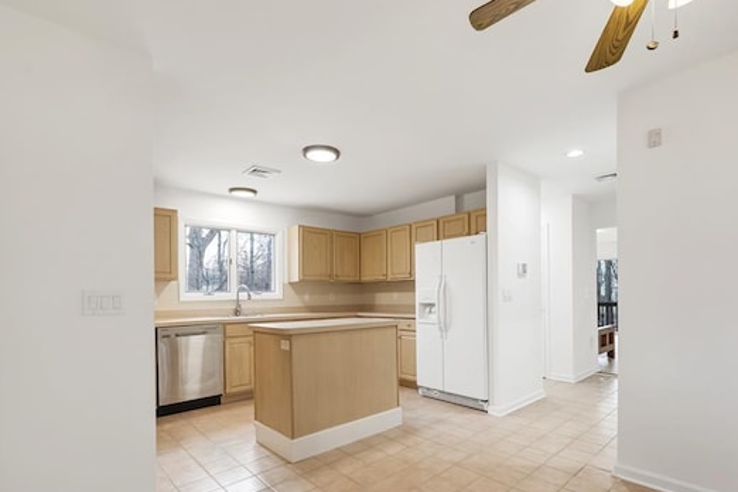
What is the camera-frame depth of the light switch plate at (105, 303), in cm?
194.2
